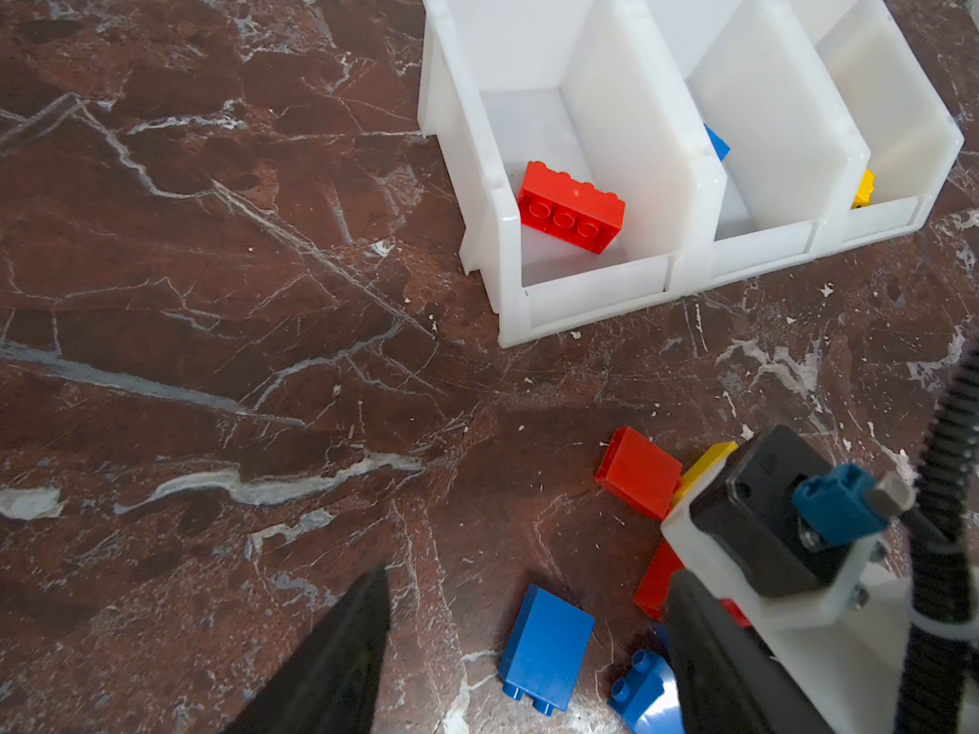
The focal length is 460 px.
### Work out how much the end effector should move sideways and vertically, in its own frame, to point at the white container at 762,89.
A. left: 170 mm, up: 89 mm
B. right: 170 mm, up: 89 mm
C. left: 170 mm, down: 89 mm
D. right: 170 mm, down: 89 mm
B.

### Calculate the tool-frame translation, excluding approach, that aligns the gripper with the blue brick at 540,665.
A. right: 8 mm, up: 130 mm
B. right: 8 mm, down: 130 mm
B.

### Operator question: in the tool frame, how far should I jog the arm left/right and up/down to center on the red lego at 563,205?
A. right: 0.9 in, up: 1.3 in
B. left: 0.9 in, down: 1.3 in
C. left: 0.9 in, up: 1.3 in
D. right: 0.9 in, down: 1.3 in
A.

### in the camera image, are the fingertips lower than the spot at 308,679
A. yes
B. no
B.

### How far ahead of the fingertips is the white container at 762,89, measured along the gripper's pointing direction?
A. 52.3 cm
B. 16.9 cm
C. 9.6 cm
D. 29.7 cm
D.

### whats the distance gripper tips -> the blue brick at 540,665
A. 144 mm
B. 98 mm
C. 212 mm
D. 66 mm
A.

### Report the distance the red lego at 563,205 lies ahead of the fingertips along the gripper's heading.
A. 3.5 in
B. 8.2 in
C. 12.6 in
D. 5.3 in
B.

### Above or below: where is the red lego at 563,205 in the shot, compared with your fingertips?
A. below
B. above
B.

